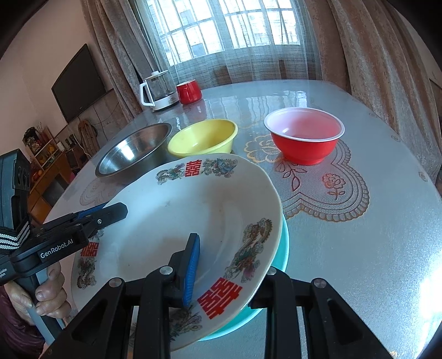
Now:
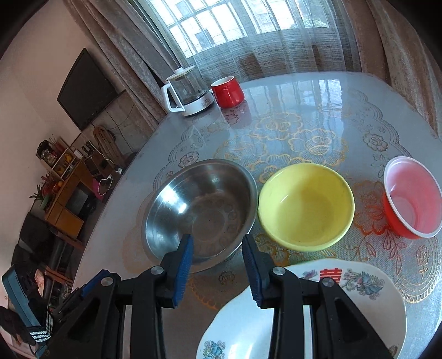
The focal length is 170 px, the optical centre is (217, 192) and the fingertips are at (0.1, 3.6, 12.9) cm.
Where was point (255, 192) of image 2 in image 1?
[170, 133]
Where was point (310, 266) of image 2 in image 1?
[181, 161]
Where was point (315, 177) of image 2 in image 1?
[218, 129]
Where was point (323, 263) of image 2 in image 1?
[190, 158]
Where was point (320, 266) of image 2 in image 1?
[188, 160]
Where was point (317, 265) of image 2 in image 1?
[186, 160]
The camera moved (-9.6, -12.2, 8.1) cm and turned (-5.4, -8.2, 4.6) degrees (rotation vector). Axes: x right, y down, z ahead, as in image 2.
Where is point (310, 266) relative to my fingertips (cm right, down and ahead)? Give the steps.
In image 1: (181, 161)
Lens distortion: too large to triangulate
Depth ≈ 11.9 cm
Right of the camera ≈ 7.9 cm
Down from the camera ≈ 6.2 cm
From the fingertips = (right, down, depth) - fingertips = (7.9, 6.2, 11.9) - (0.1, 3.6, 12.9) = (7.8, 2.6, -1.0) cm
Would the fingertips close on that exact spot? no
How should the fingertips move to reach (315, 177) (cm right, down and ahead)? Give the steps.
In image 1: (218, 129)
Lens distortion: too large to triangulate
Depth ≈ 19.6 cm
Right of the camera ≈ 12.8 cm
Down from the camera ≈ -2.0 cm
From the fingertips = (right, down, depth) - fingertips = (12.8, -2.0, 19.6) - (0.1, 3.6, 12.9) = (12.7, -5.6, 6.7) cm
Would the fingertips close on that exact spot? no
